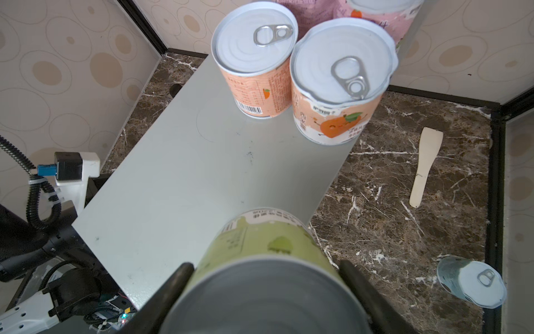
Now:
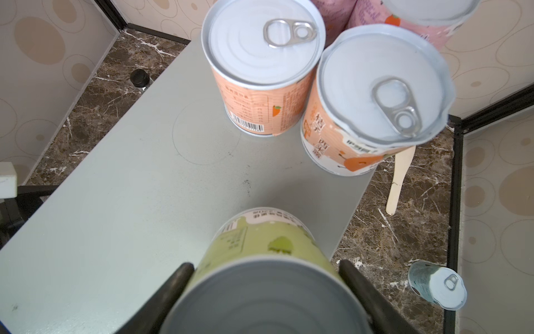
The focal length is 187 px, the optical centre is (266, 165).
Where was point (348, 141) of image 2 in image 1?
[314, 107]
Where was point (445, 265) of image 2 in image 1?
[482, 261]
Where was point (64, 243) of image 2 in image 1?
[125, 198]
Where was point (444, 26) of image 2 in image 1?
[398, 12]
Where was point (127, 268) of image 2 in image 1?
[165, 215]
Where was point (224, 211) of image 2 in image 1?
[233, 175]
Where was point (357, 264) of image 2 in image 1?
[378, 256]
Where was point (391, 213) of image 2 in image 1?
[416, 205]
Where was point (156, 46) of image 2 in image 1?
[190, 64]
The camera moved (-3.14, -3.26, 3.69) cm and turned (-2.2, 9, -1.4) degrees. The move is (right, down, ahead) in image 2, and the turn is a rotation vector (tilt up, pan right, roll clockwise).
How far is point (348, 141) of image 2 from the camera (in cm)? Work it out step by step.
Same point in image 1: (314, 107)
Lens distortion: small
Without the rotation = (314, 107) rotated by (2.2, -9, 1.4) degrees = (286, 102)
Shift in x = 286 - 348 = -62 px
Pixels from centre = 286 - 266 = 20 px
Depth = (focal length * move right - pixels from centre * move ahead) / shift = (187 * (-3.14) - 20 * 3.69) / (-62) = (-587.18 - 73.8) / (-62) = -660.98 / (-62) = 10.7 cm
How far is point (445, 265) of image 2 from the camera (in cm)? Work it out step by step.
Same point in image 1: (482, 261)
Lens distortion: small, but non-square pixels can throw off triangulation
Estimated depth: about 45.7 cm
